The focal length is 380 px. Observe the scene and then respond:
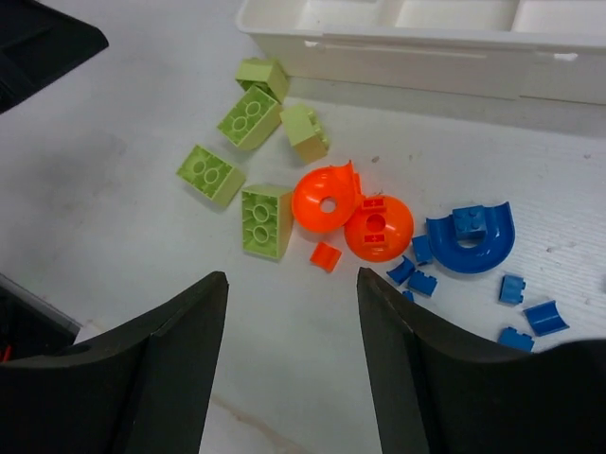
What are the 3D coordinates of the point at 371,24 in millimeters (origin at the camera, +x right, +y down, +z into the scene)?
(54, -168, 302)

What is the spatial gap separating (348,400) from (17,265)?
0.358 m

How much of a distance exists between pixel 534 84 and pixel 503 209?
0.266 feet

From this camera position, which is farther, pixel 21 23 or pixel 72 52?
pixel 72 52

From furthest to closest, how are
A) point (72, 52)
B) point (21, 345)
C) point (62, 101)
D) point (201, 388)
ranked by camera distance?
point (62, 101) → point (21, 345) → point (72, 52) → point (201, 388)

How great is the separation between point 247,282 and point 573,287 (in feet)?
0.681

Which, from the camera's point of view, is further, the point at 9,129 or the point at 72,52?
the point at 9,129

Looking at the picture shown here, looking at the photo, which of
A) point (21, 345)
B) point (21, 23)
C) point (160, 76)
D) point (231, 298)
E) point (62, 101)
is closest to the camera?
point (21, 23)

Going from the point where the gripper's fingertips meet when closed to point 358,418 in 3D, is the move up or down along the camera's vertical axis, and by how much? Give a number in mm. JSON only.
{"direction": "down", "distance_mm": 97}

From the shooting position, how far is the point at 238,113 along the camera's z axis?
0.303 m

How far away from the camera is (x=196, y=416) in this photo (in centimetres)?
10.5

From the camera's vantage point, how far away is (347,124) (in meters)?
0.288

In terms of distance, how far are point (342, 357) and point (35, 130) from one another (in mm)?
433

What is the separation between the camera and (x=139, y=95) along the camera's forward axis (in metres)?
0.382

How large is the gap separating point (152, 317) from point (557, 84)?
251 mm

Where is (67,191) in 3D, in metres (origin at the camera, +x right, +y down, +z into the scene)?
(-0.243, -0.039, 0.381)

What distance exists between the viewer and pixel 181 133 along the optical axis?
13.64 inches

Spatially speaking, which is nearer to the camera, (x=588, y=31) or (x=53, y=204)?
(x=588, y=31)

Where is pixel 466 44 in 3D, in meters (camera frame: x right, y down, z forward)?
(0.091, -0.104, 0.209)

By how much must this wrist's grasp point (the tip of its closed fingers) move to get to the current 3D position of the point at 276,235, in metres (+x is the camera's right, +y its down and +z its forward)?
(-0.015, -0.015, 0.120)

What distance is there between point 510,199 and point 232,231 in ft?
0.652

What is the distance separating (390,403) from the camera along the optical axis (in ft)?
0.304

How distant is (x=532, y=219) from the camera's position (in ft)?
0.740

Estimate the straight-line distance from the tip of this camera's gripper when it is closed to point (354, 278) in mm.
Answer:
113

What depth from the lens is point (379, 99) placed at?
0.285 metres

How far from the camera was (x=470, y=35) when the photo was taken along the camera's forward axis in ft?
0.669

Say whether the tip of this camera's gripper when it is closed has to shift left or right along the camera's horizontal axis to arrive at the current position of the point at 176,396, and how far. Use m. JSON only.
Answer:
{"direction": "left", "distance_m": 0.026}
